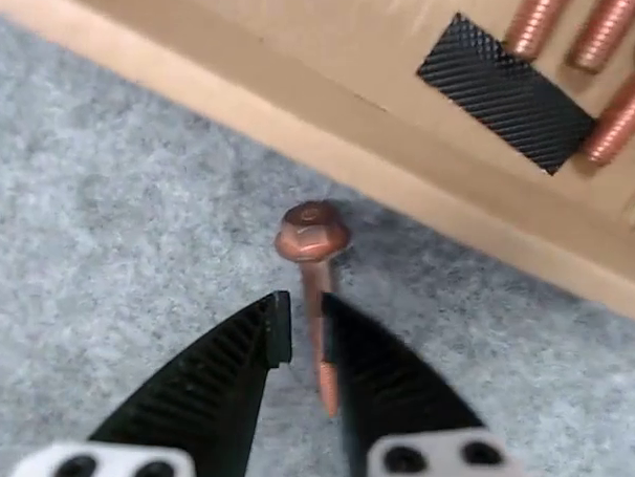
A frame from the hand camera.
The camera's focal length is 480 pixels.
### How distant is pixel (193, 156) from the copper bolt at (312, 235)?
around 1.6 inches

### How distant is pixel (113, 295) from pixel (442, 284)?
around 4.1 inches

### How distant is pixel (194, 218) from pixel (427, 470)?
around 3.8 inches

### How distant is pixel (434, 79) from pixel (299, 456)?
around 5.8 inches

### What depth does the camera see the copper bolt at (312, 235) at?
around 4.8 inches

### depth check: pixel (113, 295) vs pixel (427, 470), which is farther
pixel (113, 295)

### How far into the scene is pixel (299, 456), counting from the camera?
around 7.4 inches

### Work out how far pixel (194, 218) is from the camera's viewpoint.
around 5.5 inches

